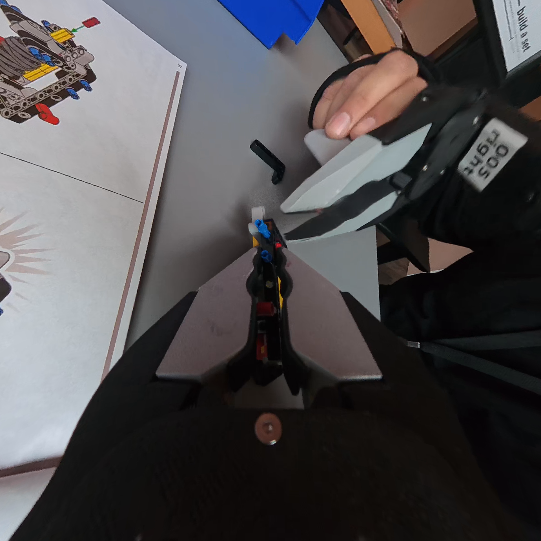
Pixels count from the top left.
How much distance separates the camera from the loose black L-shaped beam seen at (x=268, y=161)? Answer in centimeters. 22.1 cm
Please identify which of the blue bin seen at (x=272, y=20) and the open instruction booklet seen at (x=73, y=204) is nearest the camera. The open instruction booklet
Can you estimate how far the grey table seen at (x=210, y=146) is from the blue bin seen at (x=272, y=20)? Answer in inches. 7.1 in
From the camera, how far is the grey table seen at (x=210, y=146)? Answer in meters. 0.186 m
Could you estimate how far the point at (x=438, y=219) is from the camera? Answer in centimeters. 39.0 cm
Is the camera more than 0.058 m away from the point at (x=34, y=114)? Yes
